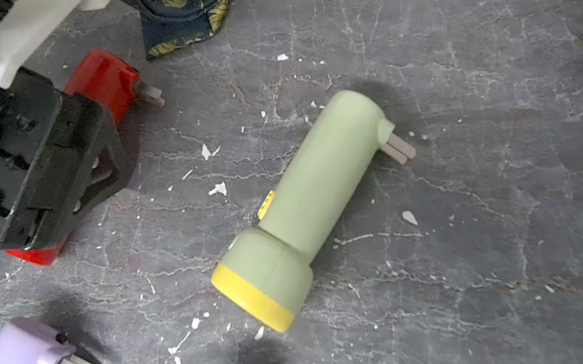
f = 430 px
[INFO] the pale green flashlight near column 302, row 206 z-depth: 214 millimetres
[INFO] closer: the surface at column 369, row 188 or the surface at column 21, row 127: the surface at column 21, row 127
[INFO] farther object (the surface at column 558, row 112 | the surface at column 98, row 143): the surface at column 558, row 112
